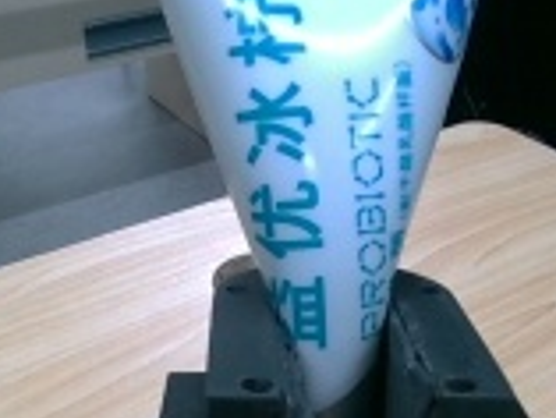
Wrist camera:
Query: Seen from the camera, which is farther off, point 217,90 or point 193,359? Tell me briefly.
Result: Point 193,359, it's more distant.
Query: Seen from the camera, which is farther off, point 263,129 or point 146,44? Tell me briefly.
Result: Point 146,44, it's more distant.
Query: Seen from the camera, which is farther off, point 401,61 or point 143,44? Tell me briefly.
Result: Point 143,44, it's more distant.
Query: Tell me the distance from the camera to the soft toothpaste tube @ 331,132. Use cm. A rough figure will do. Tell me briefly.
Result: Its depth is about 8 centimetres.
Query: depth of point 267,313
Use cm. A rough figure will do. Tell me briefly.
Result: Roughly 9 centimetres.
